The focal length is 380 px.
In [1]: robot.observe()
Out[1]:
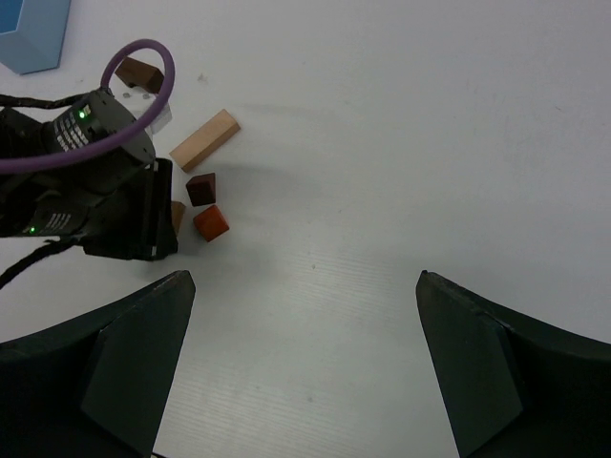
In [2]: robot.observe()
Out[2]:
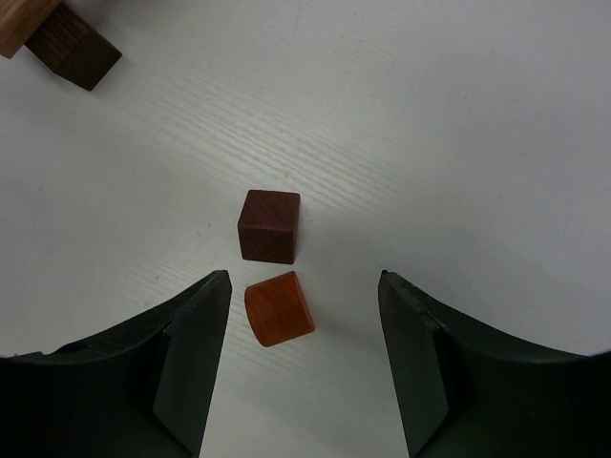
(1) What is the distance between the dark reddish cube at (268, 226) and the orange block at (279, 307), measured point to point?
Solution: around 1.7 inches
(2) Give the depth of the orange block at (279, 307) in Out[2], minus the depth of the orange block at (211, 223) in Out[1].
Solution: -8.8 inches
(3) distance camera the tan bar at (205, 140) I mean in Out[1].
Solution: around 18.0 inches
